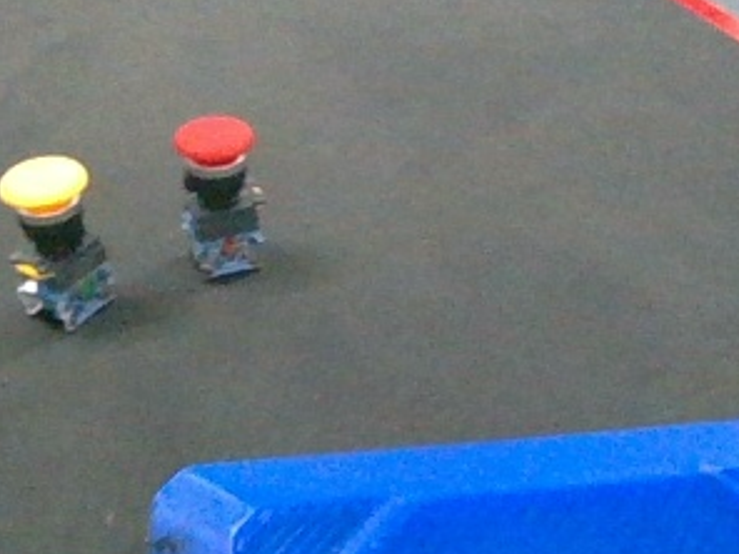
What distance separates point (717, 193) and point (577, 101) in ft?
0.47

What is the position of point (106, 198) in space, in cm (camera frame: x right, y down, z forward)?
(-15.5, -4.6, 59.7)

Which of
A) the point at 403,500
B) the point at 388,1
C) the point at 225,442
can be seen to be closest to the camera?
the point at 403,500

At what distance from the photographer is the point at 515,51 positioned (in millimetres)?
782

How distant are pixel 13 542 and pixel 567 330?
0.27 meters

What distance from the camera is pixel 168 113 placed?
2.277ft

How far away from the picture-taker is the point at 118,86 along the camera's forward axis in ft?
2.40

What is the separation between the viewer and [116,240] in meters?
0.56

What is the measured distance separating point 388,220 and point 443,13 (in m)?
0.33

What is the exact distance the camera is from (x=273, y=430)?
44.0cm

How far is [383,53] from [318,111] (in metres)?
0.11

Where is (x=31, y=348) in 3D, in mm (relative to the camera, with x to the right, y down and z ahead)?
(-162, 34, 485)

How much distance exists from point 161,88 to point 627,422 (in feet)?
1.43

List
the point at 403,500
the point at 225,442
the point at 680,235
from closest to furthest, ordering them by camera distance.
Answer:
the point at 403,500 → the point at 225,442 → the point at 680,235

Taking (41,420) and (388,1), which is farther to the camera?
(388,1)

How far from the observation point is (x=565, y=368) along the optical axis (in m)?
0.47

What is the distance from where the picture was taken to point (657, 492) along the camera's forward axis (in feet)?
0.22

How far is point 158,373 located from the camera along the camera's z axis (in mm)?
471

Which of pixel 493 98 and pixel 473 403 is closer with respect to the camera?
pixel 473 403

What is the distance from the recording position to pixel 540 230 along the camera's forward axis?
571 mm

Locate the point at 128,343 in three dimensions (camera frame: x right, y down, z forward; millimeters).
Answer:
(-116, 32, 488)

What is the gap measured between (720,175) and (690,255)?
3.88 inches

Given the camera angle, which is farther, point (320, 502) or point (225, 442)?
point (225, 442)
